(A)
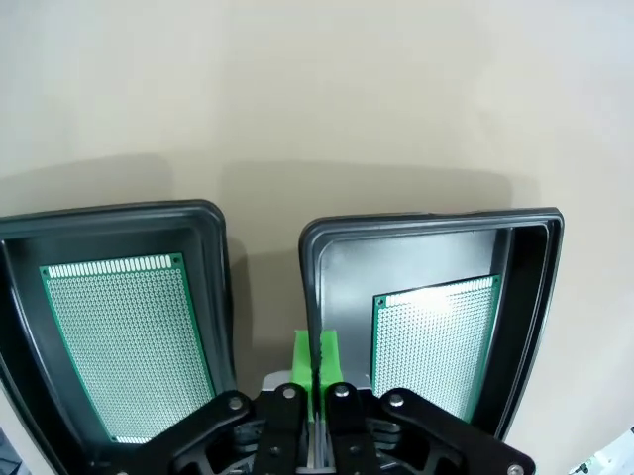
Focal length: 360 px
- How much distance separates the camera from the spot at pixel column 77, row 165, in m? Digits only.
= 0.133
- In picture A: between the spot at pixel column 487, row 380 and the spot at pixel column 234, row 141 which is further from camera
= spot at pixel column 487, row 380
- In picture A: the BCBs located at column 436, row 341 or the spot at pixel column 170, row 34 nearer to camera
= spot at pixel column 170, row 34
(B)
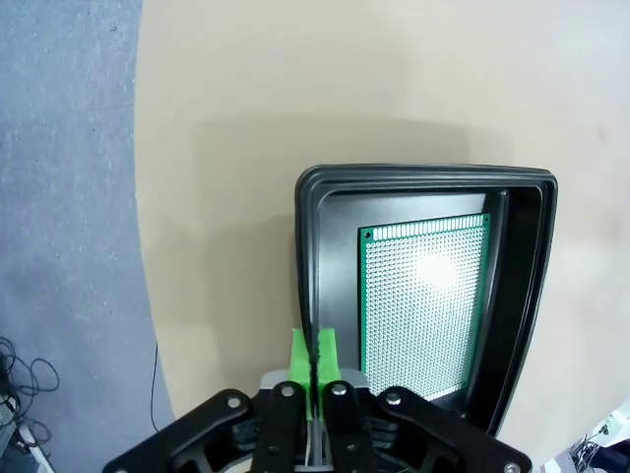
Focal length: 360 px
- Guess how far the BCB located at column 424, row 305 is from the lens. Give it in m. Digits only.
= 0.167
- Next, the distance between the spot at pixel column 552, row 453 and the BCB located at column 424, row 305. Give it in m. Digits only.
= 0.400
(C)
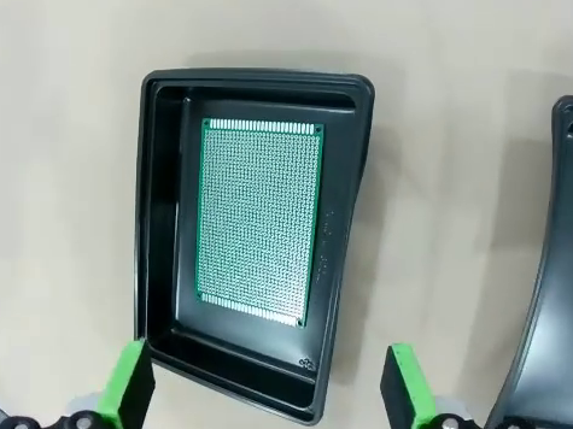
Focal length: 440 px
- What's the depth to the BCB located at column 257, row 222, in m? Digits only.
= 0.259
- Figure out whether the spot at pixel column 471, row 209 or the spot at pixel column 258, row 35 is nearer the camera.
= spot at pixel column 471, row 209
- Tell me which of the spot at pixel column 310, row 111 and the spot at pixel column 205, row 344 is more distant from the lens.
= spot at pixel column 205, row 344
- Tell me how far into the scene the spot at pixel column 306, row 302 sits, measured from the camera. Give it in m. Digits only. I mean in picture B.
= 0.125
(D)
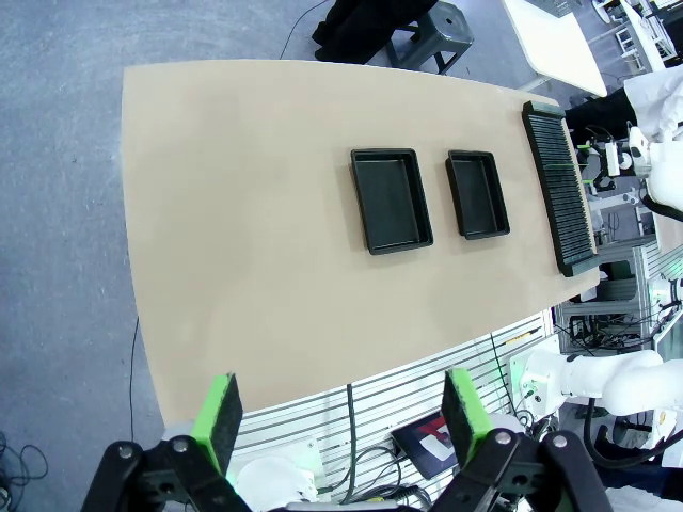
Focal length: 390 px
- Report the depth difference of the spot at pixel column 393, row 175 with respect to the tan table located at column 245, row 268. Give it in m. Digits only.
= 0.131
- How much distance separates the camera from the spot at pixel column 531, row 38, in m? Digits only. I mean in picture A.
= 0.152
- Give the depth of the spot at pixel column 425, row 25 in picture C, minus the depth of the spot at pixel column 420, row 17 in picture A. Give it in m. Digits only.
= 0.065
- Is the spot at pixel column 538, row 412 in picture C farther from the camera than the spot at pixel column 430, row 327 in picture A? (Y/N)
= Y.
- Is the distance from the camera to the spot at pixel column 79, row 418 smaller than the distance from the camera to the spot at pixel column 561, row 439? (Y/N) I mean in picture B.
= N.
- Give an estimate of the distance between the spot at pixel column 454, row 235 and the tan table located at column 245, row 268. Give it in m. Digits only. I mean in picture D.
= 0.425
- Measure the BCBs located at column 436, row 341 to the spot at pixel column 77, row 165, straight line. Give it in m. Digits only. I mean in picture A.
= 0.192
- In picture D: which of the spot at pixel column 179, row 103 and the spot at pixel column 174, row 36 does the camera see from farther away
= spot at pixel column 174, row 36
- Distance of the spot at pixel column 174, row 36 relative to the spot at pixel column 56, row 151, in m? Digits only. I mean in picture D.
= 0.701
